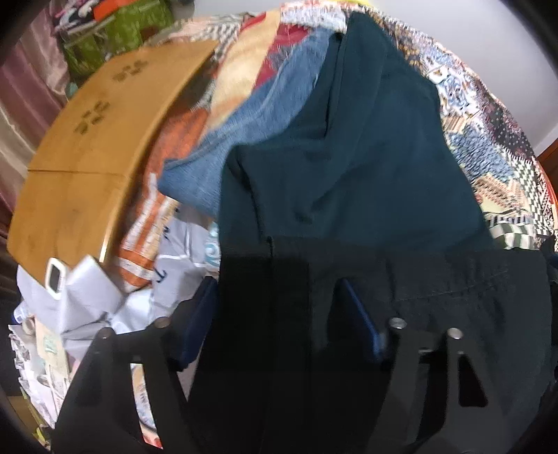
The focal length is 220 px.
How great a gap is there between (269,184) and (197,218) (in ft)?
0.322

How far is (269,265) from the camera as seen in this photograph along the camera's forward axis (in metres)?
0.123

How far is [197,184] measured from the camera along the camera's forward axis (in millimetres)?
142

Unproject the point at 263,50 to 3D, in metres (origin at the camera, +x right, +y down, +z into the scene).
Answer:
(-0.025, -0.250, 0.231)

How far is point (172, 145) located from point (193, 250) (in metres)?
0.155

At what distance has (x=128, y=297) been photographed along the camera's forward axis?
189 mm

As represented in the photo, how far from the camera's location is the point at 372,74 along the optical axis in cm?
16.6

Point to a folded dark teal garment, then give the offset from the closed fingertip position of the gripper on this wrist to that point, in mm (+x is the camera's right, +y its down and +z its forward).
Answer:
(349,147), offset (52, -94, 20)

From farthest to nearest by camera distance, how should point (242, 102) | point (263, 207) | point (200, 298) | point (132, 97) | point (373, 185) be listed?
point (132, 97), point (242, 102), point (373, 185), point (263, 207), point (200, 298)

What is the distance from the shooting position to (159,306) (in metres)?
0.175

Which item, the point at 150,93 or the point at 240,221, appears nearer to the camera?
the point at 240,221

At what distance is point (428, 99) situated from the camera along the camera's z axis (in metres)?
0.204

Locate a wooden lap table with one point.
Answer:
(91,147)

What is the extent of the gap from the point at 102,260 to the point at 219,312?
153 millimetres

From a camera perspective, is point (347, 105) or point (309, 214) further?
point (347, 105)

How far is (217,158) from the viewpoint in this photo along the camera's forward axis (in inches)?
5.58

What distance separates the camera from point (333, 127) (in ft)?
0.496

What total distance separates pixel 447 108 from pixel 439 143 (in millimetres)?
189

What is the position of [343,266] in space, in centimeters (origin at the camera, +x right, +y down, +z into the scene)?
(4.0, 2.6, 13.0)
